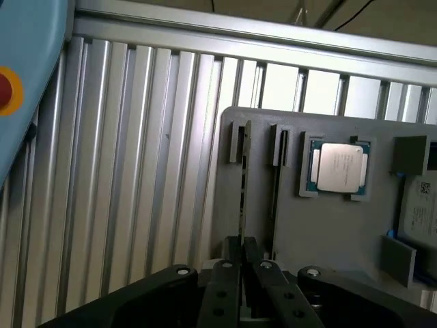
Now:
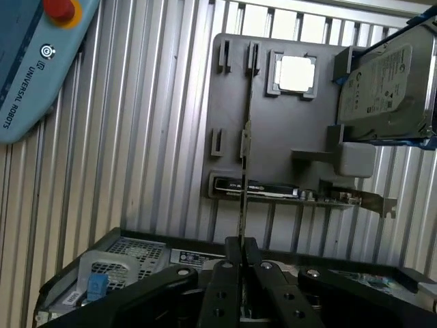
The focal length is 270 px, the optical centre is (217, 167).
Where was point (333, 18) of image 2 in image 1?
[391, 81]
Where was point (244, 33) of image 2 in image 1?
[265, 100]
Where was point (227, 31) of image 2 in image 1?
[240, 99]
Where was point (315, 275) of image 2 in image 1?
on the gripper
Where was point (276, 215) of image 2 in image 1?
out of view
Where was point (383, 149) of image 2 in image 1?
out of view
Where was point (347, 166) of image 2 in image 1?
out of view
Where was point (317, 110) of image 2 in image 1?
[368, 213]
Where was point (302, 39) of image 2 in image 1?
[347, 111]
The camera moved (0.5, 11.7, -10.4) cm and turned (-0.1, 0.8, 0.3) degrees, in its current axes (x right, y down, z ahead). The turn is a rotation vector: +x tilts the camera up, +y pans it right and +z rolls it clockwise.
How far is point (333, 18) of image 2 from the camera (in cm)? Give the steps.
Match in image 1: (391, 81)
Lens distortion: small
Corrected for the turn = (391, 81) rotated by (0.1, -0.8, -0.3) degrees = (385, 80)
Shift in y = 80 - 18 = 62 px
Pixels from centre = 80 - 167 = -87 px
Depth = (focal length * move down - pixels from centre * move ahead) / shift = (270 * 11.7 - (-87) * (-10.4)) / 62 = (3159 - 904.8) / 62 = 2254.2 / 62 = 36.4 cm
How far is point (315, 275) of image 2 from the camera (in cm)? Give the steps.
Match in image 1: it moves with the camera, so can't triangulate
Depth by eye: about 10.0 cm
